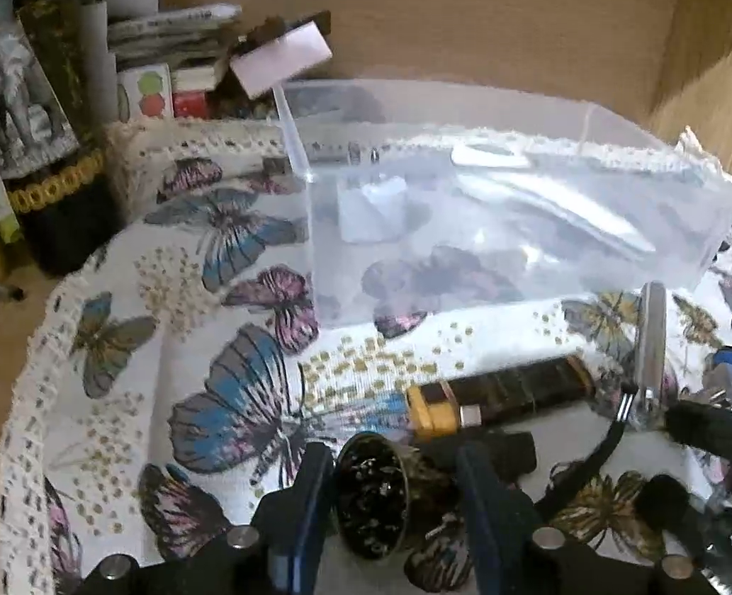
Prompt: Which sits further from the lens, the silver metal tube @ (652, 342) or the small dark round cup @ (376, 505)?
Response: the silver metal tube

Prompt: If I'm looking through this camera, how far away is the butterfly cloth @ (171, 328)?
Response: ~0.18 m

Prompt: quick q: the dark flashlight @ (504, 395) under 0.066 m from the cam?
Response: nope

Prompt: The point at (278, 526) is how far from the camera?
Response: ~0.08 m

Prompt: farther from camera: the point at (323, 25) than the point at (685, 206)?
Response: yep

Prompt: what is distance of the point at (56, 236) to the camera
Response: ~0.21 m

